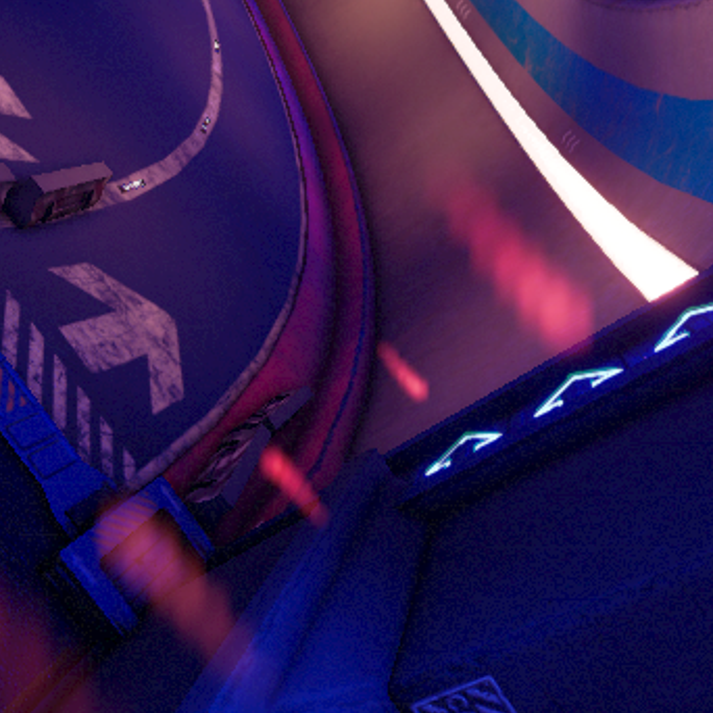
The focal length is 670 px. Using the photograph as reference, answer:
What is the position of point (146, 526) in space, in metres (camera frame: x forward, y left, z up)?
(9.60, 3.08, -2.52)

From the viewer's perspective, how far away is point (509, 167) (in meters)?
23.1

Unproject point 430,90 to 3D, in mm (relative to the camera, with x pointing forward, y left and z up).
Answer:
(30981, -3290, 11637)

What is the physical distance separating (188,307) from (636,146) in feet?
35.7

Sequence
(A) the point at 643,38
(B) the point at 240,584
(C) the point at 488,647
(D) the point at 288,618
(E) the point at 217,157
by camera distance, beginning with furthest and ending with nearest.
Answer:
(E) the point at 217,157 > (A) the point at 643,38 > (B) the point at 240,584 > (D) the point at 288,618 > (C) the point at 488,647

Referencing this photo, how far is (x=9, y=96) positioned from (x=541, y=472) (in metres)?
12.7

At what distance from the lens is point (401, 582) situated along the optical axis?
17.6 feet

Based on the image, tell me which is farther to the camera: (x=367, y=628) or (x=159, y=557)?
(x=159, y=557)

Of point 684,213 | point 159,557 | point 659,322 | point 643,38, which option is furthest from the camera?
point 643,38

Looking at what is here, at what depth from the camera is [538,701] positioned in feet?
12.7

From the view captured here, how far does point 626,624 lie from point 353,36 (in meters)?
37.6

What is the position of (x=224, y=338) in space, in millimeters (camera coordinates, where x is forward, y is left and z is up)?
(15252, 3004, 339)

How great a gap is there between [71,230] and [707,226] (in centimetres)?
1090

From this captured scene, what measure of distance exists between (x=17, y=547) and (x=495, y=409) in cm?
609

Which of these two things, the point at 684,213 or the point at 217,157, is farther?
the point at 217,157

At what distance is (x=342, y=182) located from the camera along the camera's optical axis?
1184 inches

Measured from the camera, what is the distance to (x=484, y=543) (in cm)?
529

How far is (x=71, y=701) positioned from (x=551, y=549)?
5335 millimetres

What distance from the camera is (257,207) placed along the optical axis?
22.0m

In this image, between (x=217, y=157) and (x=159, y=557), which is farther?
(x=217, y=157)

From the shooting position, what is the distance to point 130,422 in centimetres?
1094

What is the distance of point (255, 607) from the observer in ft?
15.9

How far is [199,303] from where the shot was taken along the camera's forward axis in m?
15.2
